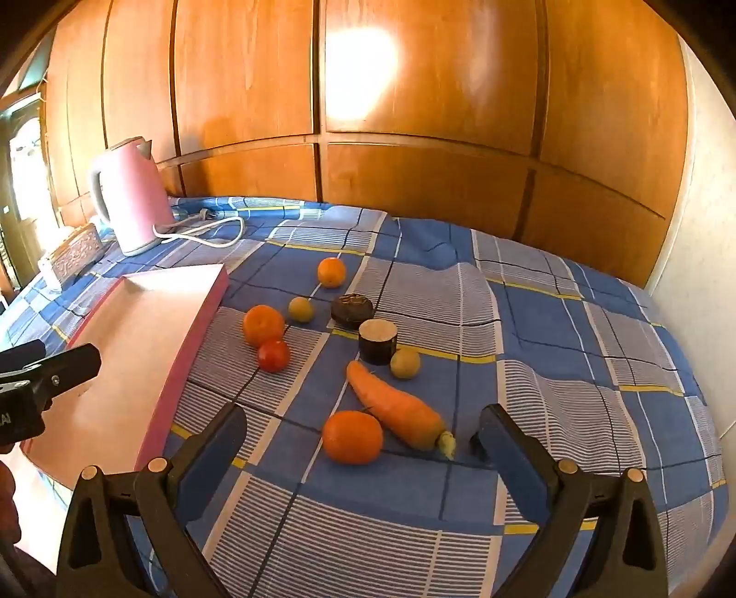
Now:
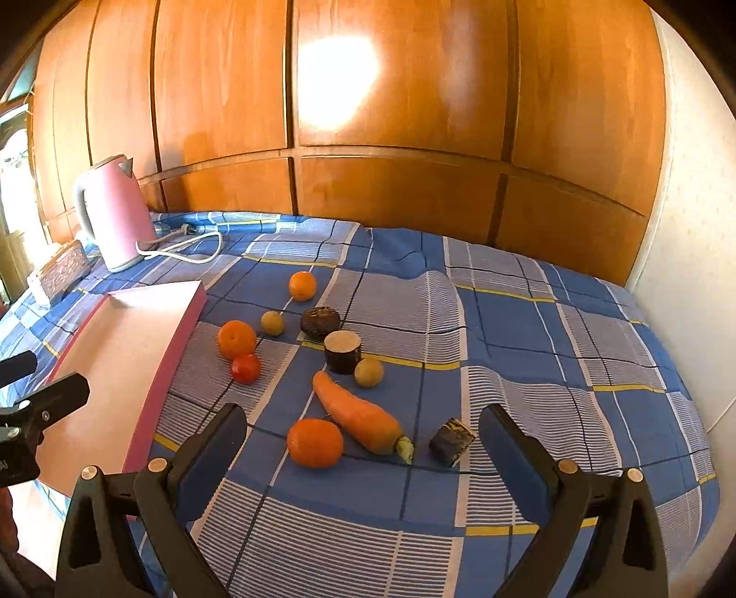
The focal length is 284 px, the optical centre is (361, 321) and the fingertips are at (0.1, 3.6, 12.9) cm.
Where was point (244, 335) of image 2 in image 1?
[271, 320]
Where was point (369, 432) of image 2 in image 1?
[410, 426]
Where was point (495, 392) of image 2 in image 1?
[531, 387]
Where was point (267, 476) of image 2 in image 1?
[298, 472]
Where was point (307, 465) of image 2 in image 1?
[343, 461]
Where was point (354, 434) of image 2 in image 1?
[393, 427]
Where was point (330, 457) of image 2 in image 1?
[369, 453]
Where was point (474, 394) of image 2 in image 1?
[511, 389]
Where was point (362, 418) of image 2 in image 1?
[401, 411]
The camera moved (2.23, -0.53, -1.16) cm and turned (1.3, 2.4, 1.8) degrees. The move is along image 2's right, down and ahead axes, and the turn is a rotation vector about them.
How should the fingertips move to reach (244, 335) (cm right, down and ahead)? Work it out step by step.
In image 1: (271, 320)
Lens distortion: too large to triangulate
Estimated depth ≈ 26.1 cm
Right of the camera ≈ -11.6 cm
Down from the camera ≈ 1.4 cm
From the fingertips = (right, down, depth) - fingertips = (-11.6, 1.4, 26.1) - (0.1, 3.6, 12.9) = (-11.7, -2.2, 13.2) cm
Between the fingers? no
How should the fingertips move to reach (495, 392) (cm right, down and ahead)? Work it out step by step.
In image 1: (531, 387)
Lens distortion: too large to triangulate
Estimated depth ≈ 22.9 cm
Right of the camera ≈ 12.0 cm
Down from the camera ≈ 6.4 cm
From the fingertips = (right, down, depth) - fingertips = (12.0, 6.4, 22.9) - (0.1, 3.6, 12.9) = (11.9, 2.8, 10.0) cm
Between the fingers? no
